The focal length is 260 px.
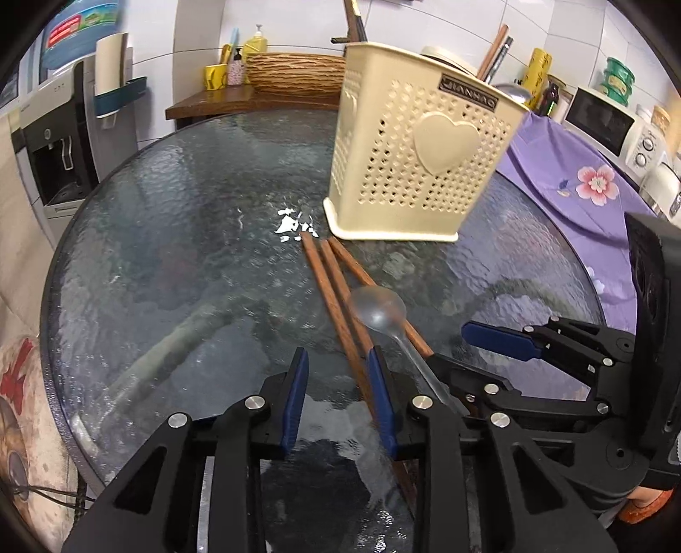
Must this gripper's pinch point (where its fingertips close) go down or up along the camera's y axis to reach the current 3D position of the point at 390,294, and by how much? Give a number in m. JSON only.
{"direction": "up", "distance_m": 0.029}

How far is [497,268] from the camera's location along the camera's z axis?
0.791 feet

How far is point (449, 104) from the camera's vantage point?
12.9 centimetres

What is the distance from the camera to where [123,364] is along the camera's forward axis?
0.382 ft

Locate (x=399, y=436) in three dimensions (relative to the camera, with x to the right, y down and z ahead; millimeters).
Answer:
(17, 44, 66)

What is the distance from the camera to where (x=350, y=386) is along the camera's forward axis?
142mm

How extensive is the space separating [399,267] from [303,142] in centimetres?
27.4

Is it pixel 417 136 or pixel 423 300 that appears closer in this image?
pixel 417 136

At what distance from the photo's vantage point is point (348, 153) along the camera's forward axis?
16.4 centimetres

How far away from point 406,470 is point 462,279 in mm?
167

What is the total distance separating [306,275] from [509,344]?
147mm

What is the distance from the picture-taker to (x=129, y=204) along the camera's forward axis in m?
0.209

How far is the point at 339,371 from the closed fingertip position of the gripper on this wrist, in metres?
0.022

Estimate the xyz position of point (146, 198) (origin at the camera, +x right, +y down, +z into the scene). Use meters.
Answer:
(-0.215, -0.098, 0.219)

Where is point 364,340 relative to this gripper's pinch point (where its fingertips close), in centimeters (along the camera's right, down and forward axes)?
(1.5, -0.3, 2.3)

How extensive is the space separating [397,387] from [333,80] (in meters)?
0.779

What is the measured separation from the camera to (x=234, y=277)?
6.93 inches

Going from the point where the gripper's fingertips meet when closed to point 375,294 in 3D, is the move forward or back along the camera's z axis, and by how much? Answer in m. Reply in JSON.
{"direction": "forward", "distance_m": 0.042}

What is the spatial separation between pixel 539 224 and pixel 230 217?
1.597 feet

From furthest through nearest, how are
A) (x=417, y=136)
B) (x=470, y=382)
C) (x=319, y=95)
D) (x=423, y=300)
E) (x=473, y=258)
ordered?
1. (x=319, y=95)
2. (x=473, y=258)
3. (x=423, y=300)
4. (x=417, y=136)
5. (x=470, y=382)

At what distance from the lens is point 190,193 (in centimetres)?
23.3

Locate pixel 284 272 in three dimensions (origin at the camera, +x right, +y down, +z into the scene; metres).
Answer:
(-0.040, -0.011, 0.187)

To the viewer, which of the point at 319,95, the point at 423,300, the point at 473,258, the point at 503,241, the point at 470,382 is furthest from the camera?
the point at 319,95

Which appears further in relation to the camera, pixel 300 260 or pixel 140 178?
pixel 140 178

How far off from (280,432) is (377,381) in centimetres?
4.3

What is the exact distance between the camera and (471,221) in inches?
11.37

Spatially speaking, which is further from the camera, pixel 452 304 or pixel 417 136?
pixel 452 304
